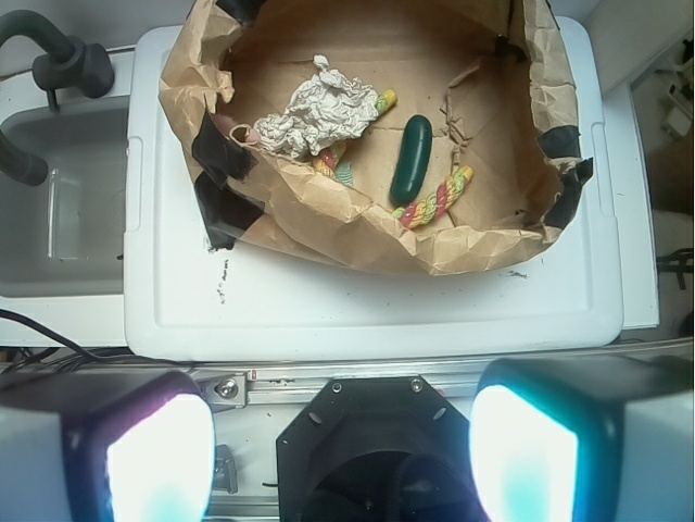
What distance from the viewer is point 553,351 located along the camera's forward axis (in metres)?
0.281

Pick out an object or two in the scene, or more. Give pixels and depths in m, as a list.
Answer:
- near-upright green bar (411, 160): 0.282 m

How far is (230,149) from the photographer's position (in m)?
0.200

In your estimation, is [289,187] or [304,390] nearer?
[289,187]

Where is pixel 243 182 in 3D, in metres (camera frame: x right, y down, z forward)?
(-0.052, -0.050, 0.214)

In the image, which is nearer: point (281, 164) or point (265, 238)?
point (281, 164)

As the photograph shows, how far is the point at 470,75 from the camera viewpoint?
29.4 centimetres

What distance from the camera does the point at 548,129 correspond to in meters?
0.201

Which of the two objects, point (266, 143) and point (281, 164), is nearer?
point (281, 164)

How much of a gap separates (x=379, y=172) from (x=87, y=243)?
260 millimetres

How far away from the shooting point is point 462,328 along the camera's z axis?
28.3 centimetres

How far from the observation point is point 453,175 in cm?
28.6

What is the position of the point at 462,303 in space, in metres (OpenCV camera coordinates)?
(0.106, 0.030, 0.285)

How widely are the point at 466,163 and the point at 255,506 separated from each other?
0.327m

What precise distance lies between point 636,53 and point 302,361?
350 mm

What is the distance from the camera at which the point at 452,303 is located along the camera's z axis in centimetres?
28.6

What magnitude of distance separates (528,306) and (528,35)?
7.64 inches

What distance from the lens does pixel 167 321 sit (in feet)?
0.950
